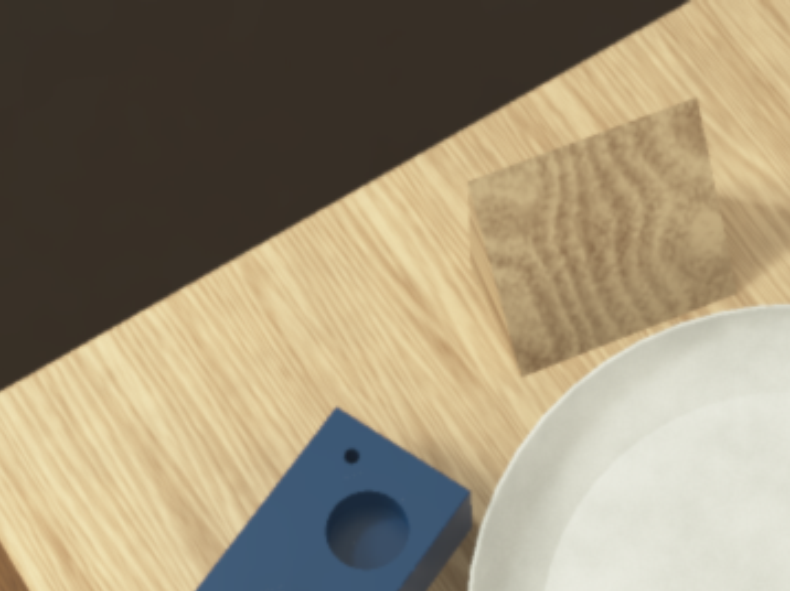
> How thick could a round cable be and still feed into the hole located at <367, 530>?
28 millimetres.
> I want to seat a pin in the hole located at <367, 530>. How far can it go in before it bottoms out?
14 millimetres.
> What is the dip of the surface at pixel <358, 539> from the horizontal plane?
0 degrees.
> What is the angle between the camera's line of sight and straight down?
26 degrees.
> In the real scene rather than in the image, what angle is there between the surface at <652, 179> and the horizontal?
54 degrees.
